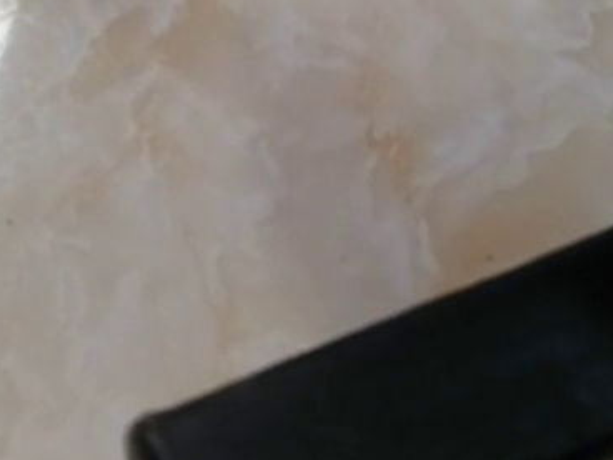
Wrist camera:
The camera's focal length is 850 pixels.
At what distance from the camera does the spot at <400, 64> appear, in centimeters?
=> approximately 21.0cm
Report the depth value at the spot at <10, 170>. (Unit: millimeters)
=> approximately 194mm
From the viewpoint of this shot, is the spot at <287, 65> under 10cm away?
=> no
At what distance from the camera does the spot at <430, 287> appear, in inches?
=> approximately 7.7in
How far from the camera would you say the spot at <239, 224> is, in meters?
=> approximately 0.196m
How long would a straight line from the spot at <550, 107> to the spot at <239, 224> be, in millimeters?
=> approximately 84mm
